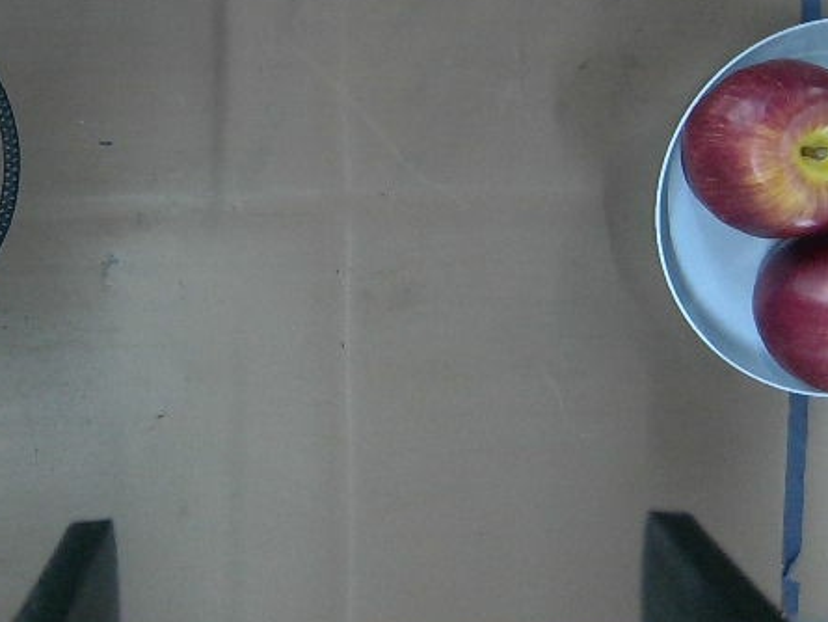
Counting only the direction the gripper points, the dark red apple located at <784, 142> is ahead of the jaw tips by 8.3in.
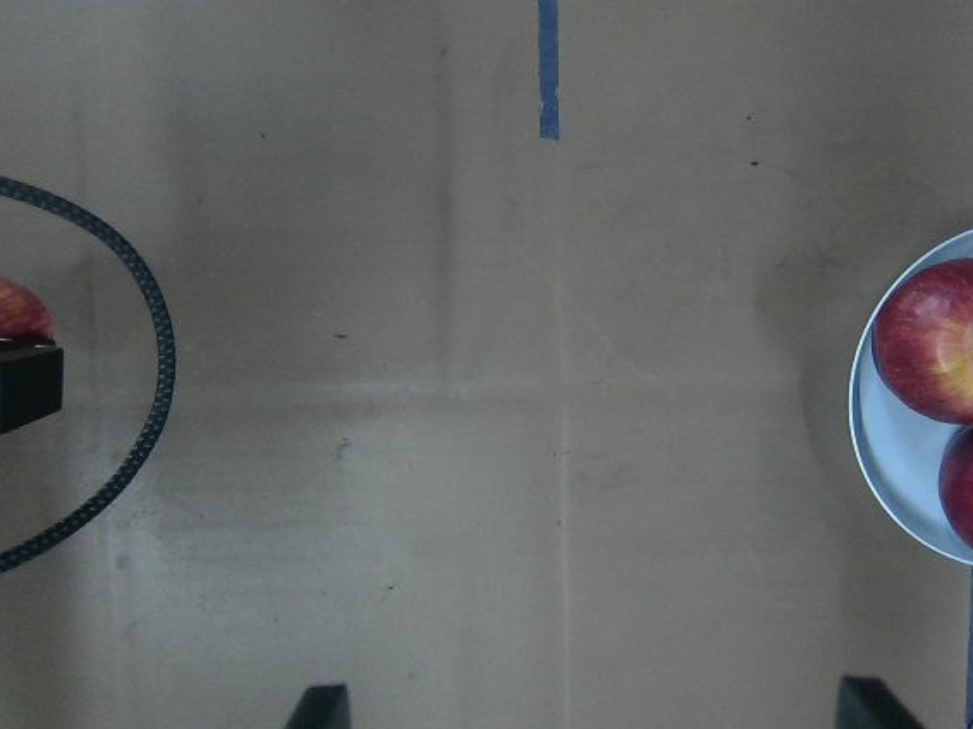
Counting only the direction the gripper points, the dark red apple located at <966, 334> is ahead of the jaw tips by 8.3in.
